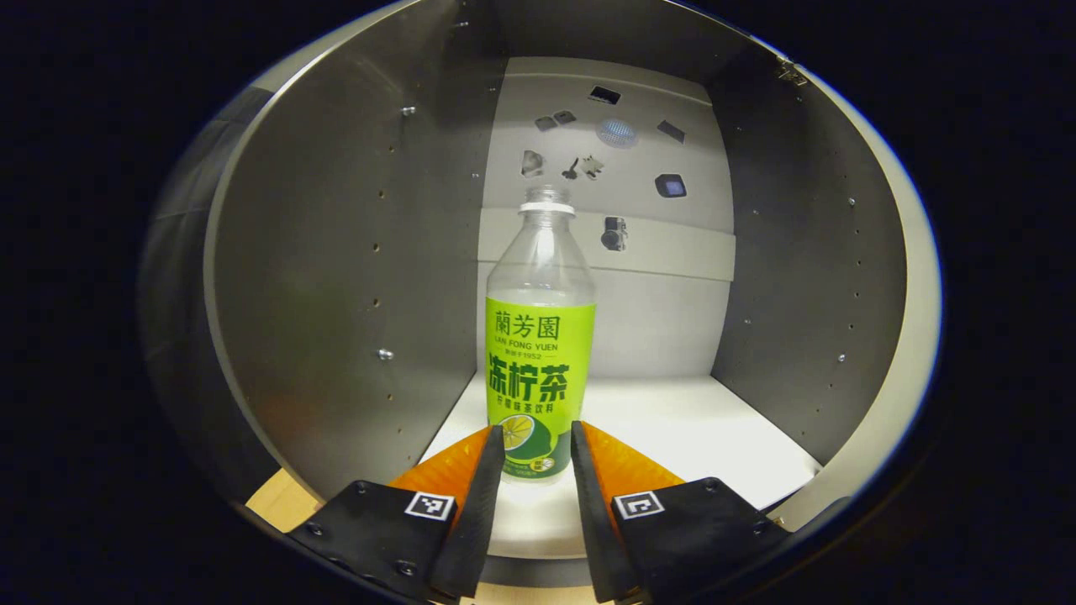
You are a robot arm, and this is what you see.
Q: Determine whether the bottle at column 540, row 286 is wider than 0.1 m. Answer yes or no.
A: no
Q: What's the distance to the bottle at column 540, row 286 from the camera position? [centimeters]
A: 12.6
